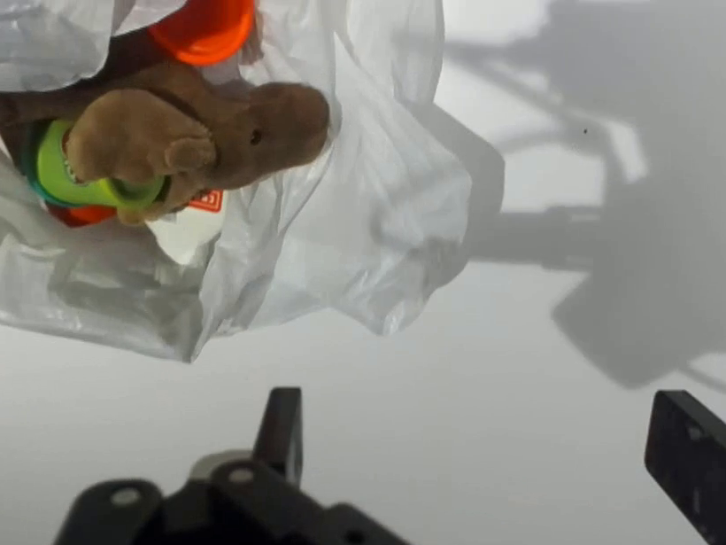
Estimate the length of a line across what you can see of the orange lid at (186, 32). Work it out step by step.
Physical size ≈ 4.5 cm
Endpoints: (150, 32), (250, 32)
Apparent size = 250 - 150 = 100 px
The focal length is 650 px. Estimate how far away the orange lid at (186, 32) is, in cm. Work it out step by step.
Depth = focal length × physical size / apparent size = 650 × 4.5 / 100 = 29.2 cm
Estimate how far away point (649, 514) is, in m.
0.521
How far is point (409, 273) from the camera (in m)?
0.367
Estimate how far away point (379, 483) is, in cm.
53.2
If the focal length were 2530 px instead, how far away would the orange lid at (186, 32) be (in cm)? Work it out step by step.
Depth = focal length × physical size / apparent size = 2530 × 4.5 / 100 = 113.8 cm
